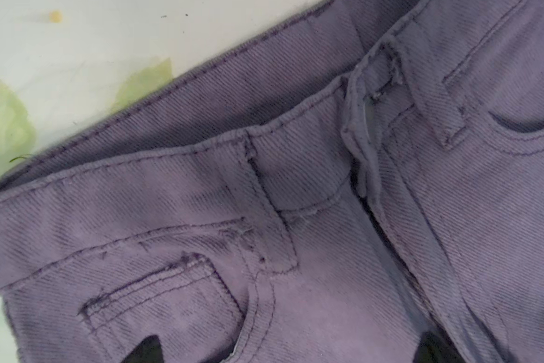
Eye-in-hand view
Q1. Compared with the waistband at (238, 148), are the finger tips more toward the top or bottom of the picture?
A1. The finger tips are nearer the bottom of the picture than the waistband at (238, 148).

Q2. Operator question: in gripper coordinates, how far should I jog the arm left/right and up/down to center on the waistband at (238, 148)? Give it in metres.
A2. It's 0.017 m to the left and 0.039 m up.

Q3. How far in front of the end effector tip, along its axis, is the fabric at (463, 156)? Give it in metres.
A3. The fabric at (463, 156): 0.072 m.

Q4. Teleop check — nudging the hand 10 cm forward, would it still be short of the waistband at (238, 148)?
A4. no

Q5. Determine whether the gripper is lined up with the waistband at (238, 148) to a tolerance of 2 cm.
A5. no

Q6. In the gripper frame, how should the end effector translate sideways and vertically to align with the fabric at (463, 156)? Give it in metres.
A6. To line the gripper up with the fabric at (463, 156) in its own frame, it should move 0.085 m to the right and 0.023 m up.

